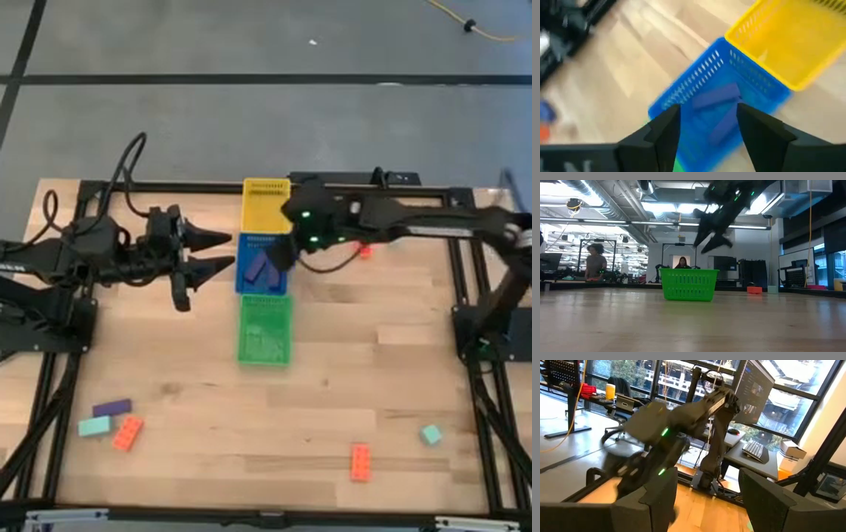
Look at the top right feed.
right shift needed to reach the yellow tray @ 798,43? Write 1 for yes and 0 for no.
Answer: 1
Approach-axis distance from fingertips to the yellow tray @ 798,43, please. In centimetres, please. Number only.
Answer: 13.8
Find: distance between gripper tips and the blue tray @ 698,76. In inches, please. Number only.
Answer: 5.2
